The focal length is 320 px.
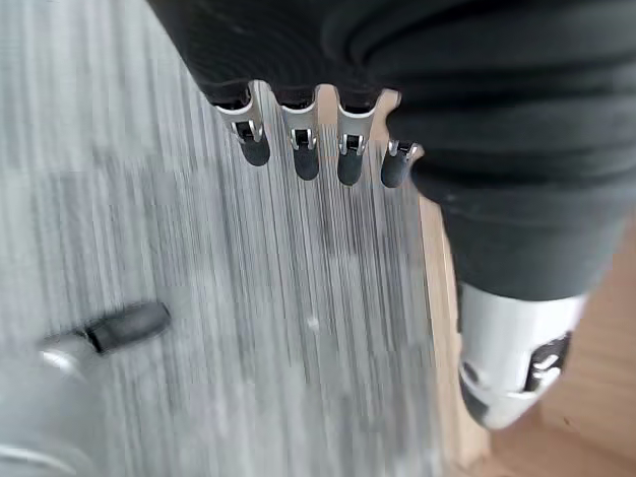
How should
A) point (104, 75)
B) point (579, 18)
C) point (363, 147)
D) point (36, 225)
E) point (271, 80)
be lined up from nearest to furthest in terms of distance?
point (579, 18), point (271, 80), point (363, 147), point (36, 225), point (104, 75)

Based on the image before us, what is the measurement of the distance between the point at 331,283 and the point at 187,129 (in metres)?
0.419

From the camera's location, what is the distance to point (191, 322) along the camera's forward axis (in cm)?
58.1

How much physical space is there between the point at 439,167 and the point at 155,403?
63.8 centimetres

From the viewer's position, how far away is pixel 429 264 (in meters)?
0.799

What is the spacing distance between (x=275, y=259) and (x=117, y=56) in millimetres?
444

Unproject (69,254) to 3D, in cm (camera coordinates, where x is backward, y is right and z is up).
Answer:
(-51.7, -38.9, -2.6)

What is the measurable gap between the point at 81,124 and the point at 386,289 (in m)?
0.676

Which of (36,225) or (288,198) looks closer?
(36,225)

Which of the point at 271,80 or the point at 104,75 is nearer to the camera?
the point at 271,80

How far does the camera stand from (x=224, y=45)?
0.072m

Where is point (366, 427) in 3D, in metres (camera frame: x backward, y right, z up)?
(-0.717, 0.112, -0.438)

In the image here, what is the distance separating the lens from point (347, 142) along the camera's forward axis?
0.164 meters

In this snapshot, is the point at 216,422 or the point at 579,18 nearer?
the point at 579,18

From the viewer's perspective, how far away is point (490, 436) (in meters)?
0.781

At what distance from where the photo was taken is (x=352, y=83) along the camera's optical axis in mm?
78

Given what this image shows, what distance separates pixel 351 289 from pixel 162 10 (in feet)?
2.283

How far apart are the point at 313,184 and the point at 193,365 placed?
0.436 meters

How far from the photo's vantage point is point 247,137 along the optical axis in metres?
0.156

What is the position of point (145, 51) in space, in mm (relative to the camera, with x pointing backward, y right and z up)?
(-597, -303, 330)

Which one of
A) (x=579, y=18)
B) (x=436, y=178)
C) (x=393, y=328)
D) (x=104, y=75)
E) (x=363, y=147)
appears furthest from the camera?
(x=393, y=328)

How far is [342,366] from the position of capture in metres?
0.706

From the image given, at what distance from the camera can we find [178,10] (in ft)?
0.215
